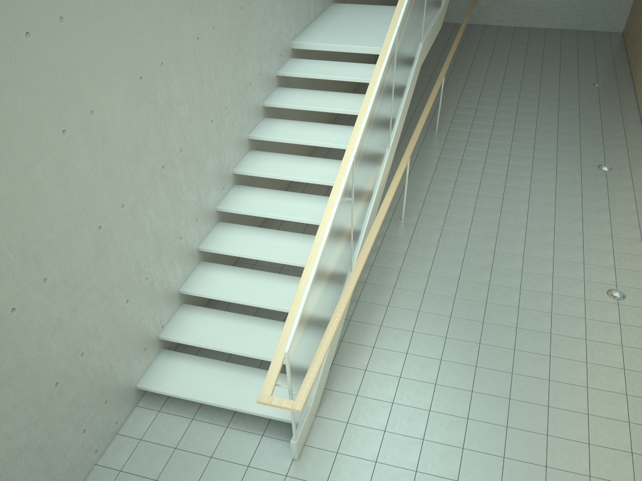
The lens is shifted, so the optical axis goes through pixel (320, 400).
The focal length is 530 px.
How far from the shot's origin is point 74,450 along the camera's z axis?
4.02 meters

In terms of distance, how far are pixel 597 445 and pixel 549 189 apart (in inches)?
167

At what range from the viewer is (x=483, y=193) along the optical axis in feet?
23.0

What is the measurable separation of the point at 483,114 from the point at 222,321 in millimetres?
6491

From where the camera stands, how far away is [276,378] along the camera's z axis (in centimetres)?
365

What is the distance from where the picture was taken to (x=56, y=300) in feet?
11.5

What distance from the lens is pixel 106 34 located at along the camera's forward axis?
11.3ft

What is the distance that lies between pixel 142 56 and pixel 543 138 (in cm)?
642

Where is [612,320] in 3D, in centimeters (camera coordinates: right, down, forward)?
(289, -78, 529)

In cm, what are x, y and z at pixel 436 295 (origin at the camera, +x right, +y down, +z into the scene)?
(122, -110, 562)

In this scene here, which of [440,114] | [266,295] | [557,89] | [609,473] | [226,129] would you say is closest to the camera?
[609,473]

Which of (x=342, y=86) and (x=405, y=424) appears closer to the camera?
(x=405, y=424)

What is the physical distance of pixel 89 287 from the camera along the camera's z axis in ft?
12.5

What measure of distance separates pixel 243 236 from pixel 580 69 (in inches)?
336

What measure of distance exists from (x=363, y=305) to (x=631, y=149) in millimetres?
5317

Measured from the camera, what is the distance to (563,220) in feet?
21.4

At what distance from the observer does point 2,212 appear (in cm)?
297

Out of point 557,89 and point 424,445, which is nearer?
point 424,445

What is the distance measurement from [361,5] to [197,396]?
6.26m

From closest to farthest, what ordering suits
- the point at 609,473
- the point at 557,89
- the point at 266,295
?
the point at 609,473
the point at 266,295
the point at 557,89

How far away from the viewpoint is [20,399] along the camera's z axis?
339cm

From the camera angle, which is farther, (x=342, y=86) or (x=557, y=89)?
(x=557, y=89)

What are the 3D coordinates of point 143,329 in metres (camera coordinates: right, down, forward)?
(-1.52, -0.61, 4.57)
